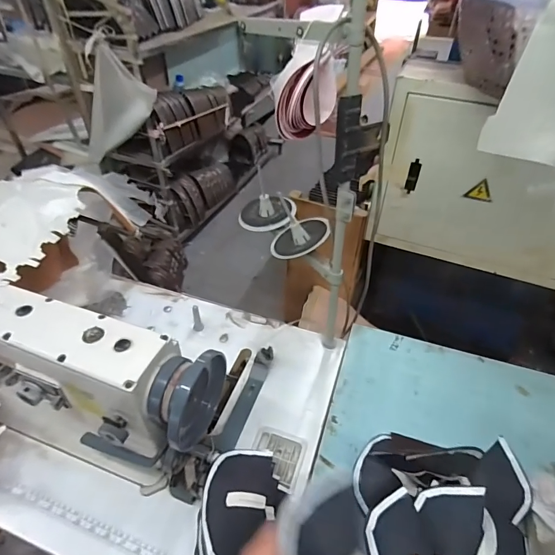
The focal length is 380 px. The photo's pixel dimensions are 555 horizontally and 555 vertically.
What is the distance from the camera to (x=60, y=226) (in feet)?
2.268

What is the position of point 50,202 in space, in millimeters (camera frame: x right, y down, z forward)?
(-411, -136, 687)

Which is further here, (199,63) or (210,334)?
(199,63)

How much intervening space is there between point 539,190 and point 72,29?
162.1cm

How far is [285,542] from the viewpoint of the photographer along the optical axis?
1.166 feet

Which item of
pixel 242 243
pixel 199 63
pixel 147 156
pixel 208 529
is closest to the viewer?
pixel 208 529

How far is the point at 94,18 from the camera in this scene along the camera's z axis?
138.5 centimetres

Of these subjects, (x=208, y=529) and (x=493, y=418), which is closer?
(x=208, y=529)

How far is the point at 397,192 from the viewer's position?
33.89 inches

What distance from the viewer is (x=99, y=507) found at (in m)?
0.569

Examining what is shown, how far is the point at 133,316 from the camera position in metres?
0.842

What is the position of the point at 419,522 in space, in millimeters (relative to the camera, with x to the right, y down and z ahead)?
(173, 299, 463)

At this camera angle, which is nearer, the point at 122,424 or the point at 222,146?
the point at 122,424

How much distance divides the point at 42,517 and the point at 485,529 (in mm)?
615

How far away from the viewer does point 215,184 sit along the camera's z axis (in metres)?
2.150

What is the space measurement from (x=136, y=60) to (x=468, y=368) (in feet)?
4.800

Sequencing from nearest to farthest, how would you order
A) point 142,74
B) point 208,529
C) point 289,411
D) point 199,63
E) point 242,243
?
point 208,529, point 289,411, point 142,74, point 242,243, point 199,63

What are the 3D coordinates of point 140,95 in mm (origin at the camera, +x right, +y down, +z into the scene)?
(-519, -691, 1438)

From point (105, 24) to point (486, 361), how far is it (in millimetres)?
1589

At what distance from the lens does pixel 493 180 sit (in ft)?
2.496

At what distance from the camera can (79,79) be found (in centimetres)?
153.8

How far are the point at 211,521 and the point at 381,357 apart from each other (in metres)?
0.452

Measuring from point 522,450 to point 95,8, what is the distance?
1.809 meters
